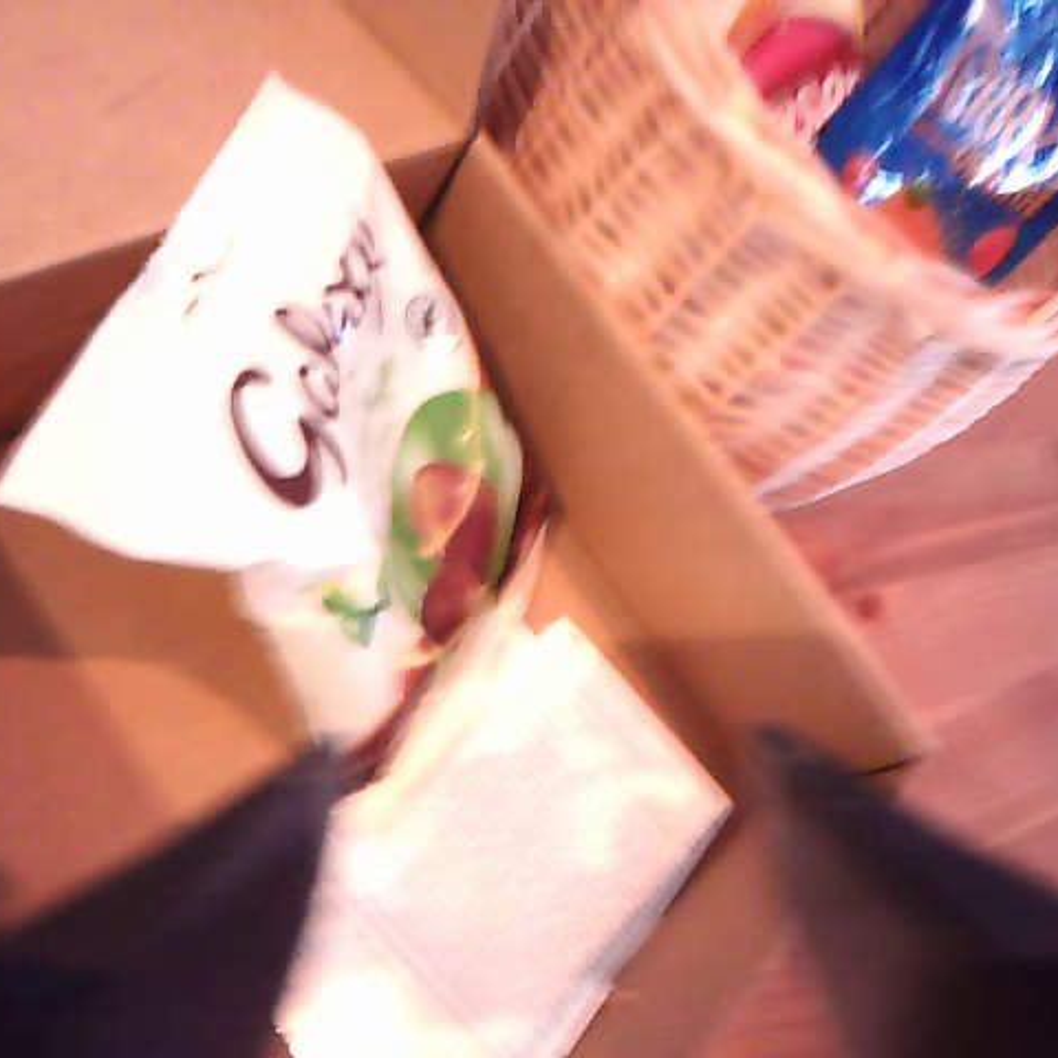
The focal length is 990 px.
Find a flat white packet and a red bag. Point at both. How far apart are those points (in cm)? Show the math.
Flat white packet: at (521, 862), depth ≈ 25.9 cm
Red bag: at (796, 45), depth ≈ 25.2 cm
Difference across the image ≈ 21.9 cm
Depth difference = 25.9 − 25.2 = 0.7 cm
Total distance = √(difference across the image² + depth difference²) = √(21.9² + 0.7²) = 21.9 cm
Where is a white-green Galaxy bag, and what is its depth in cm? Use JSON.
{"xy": [325, 422], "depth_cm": 20.4}
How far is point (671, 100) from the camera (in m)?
0.23
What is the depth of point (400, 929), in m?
0.24
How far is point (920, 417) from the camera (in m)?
0.27
